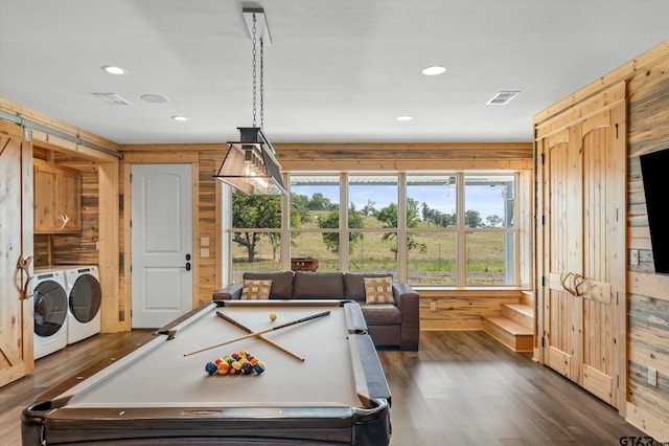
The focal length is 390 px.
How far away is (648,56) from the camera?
2.69 metres

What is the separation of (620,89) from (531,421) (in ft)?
8.30

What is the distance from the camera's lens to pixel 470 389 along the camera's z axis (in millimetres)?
3361

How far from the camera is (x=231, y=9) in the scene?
2113 millimetres

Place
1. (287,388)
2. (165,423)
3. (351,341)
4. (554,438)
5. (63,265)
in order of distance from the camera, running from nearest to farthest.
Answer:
(165,423) → (287,388) → (351,341) → (554,438) → (63,265)

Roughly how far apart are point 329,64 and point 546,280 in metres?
3.03

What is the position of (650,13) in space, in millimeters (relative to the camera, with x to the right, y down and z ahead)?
(1735, -1150, 2160)

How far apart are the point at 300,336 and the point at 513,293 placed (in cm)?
409

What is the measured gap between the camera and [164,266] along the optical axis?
5559 mm

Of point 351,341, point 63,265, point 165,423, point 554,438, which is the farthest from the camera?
point 63,265

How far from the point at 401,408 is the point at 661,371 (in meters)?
1.73

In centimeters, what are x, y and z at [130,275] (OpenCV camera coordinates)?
(-288, 74, 555)

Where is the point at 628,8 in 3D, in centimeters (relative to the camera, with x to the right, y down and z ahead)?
(158, -115, 212)

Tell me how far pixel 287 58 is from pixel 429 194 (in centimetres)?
365

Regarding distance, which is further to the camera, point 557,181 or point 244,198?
point 244,198

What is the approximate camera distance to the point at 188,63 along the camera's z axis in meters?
2.83

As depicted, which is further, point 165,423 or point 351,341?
point 351,341

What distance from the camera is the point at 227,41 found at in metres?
2.48

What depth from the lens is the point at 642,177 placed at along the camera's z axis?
2.60 m

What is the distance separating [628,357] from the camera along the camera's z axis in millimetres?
2850

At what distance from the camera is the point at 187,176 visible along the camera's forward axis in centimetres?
559

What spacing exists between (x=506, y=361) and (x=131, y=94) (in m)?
4.48

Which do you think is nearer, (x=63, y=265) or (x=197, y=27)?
(x=197, y=27)
